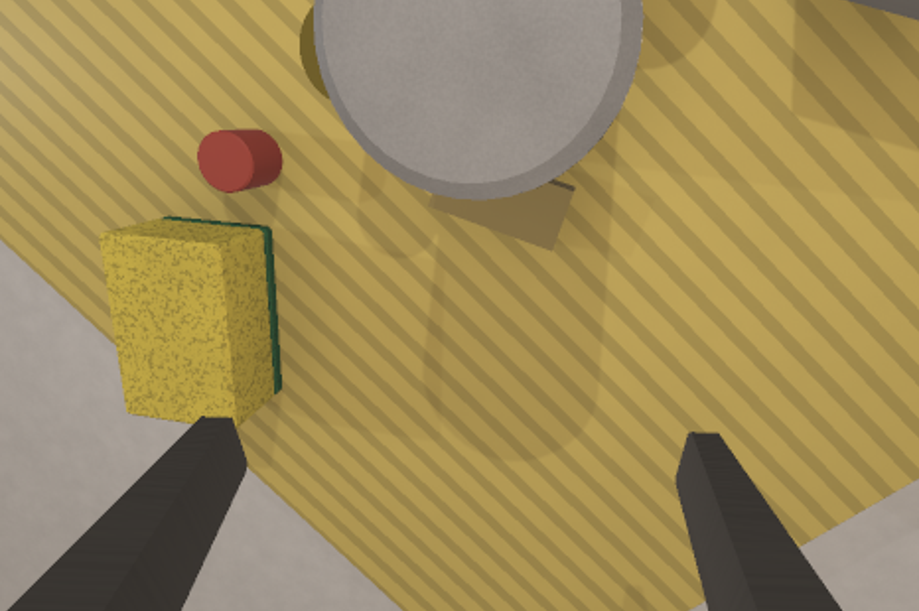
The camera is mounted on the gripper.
Move the end effector until it points at the cylinder at pixel (239, 160) — how far in each direction, sideways and vertical? Round it. Reply in plain English.
Answer: Getting the TCP in line with the cylinder at pixel (239, 160) takes 10 centimeters left and 2 centimeters up.
What left-right and up-down translation of the end effector aligns it with the can at pixel (478, 30), leaving depth alone? Round it. Reply in plain English.
Answer: Getting the TCP in line with the can at pixel (478, 30) takes 0 centimeters right and 8 centimeters up.
How far forward is the block at pixel (515, 211), measured from the fingertips along where the gripper points? Round it. Reply in plain English.
Answer: For the fingertips to be even with the block at pixel (515, 211), the arm must advance 12 centimeters.
Relative to where the hand is now, is the sponge at pixel (194, 318) left or right? Reply in plain English.
Answer: For alignment with the sponge at pixel (194, 318), the direction of travel is left.
